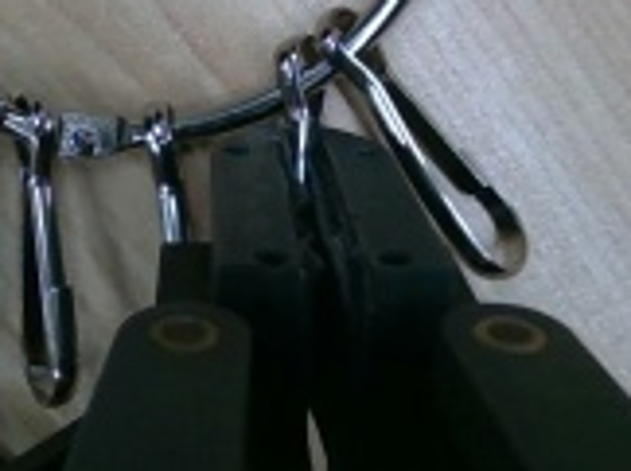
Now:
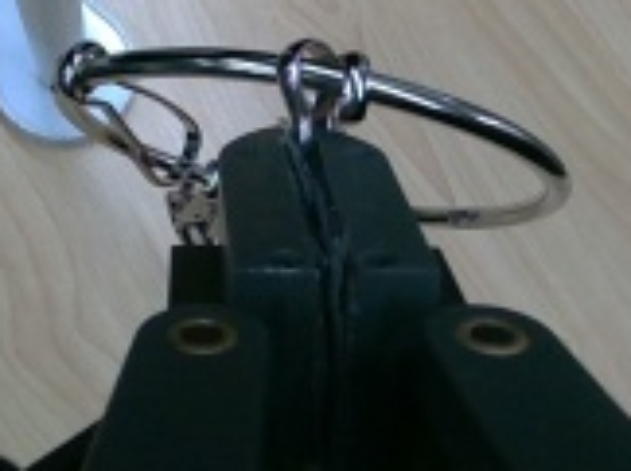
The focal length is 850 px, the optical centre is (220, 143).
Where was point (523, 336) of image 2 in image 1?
on the gripper
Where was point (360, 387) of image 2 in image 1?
on the gripper
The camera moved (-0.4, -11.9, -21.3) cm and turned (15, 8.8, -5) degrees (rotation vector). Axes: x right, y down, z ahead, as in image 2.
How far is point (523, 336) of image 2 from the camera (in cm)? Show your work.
In image 1: it moves with the camera, so can't triangulate
Estimated depth ≈ 7.2 cm
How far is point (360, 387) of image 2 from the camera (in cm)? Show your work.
In image 1: it moves with the camera, so can't triangulate
Estimated depth ≈ 8.1 cm
